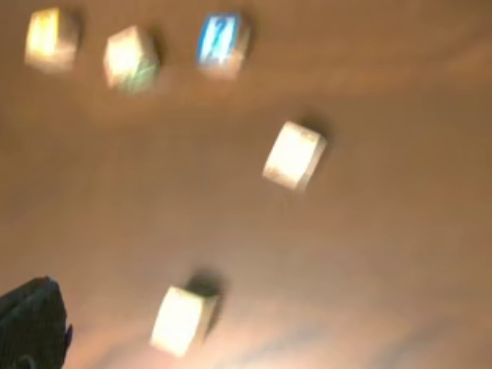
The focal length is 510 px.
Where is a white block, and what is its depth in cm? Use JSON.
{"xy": [187, 308], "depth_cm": 37.2}
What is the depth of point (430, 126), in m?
0.39
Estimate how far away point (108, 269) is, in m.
0.42
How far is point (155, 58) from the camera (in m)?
0.45
